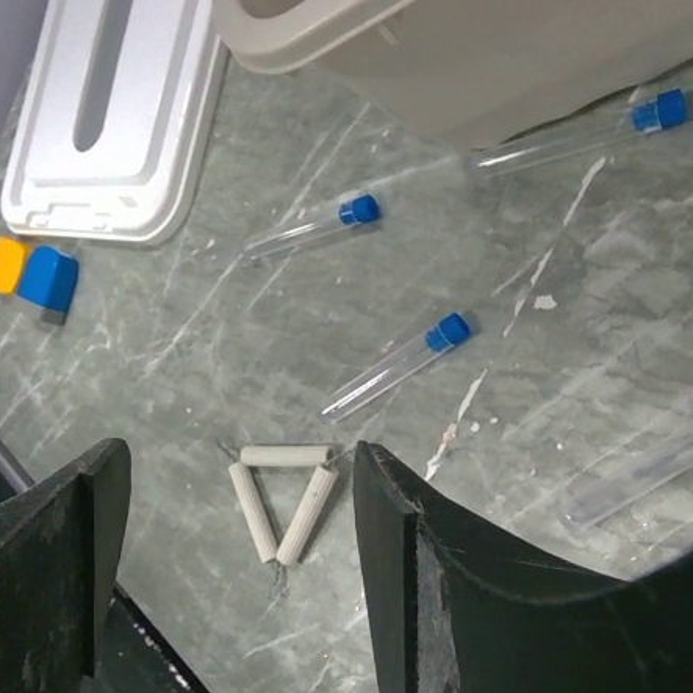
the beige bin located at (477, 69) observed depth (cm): 23.4
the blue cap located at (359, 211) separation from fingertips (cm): 22.0
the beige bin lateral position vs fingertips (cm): right by 7.8
